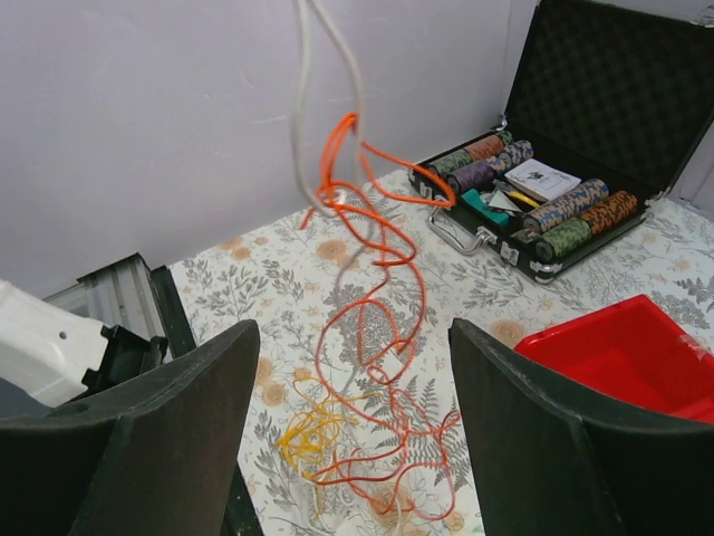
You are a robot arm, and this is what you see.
### Are my fingertips within 80 centimetres of the red tray at (626, 351)? True or false?
true

